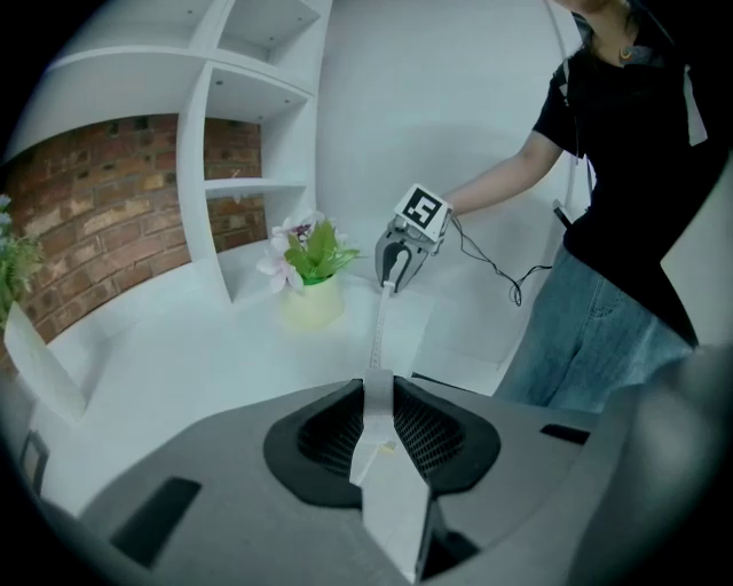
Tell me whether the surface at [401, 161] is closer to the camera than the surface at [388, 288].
no

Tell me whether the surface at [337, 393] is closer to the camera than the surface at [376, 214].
yes

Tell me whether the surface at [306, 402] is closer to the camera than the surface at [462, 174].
yes

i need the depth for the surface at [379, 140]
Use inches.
21.7 inches

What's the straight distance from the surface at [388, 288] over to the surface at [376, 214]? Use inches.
19.2 inches

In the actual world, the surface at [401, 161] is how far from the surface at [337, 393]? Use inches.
29.4 inches

